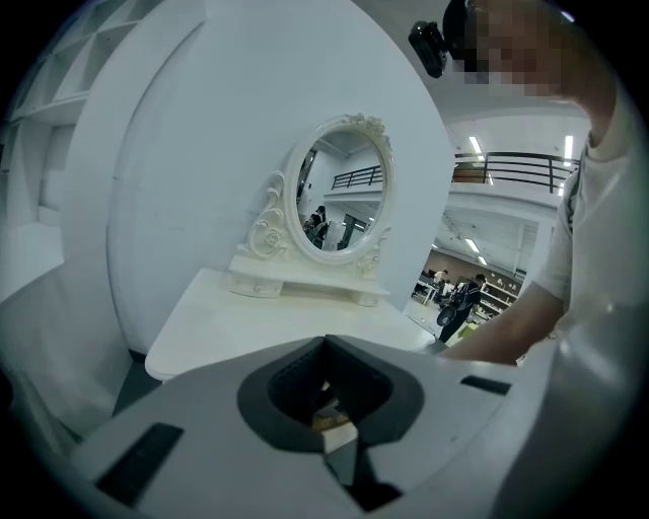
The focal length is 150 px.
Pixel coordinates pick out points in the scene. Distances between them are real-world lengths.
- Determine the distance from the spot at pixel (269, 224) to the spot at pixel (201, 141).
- 41.6 cm.
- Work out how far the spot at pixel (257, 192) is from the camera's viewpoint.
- 52.3 cm.
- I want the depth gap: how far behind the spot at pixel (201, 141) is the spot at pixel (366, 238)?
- 37.8 cm.
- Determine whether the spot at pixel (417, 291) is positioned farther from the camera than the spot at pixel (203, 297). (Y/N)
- Y.
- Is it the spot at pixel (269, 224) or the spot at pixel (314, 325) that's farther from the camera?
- The spot at pixel (269, 224).
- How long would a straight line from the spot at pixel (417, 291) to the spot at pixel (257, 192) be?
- 577.9 cm.
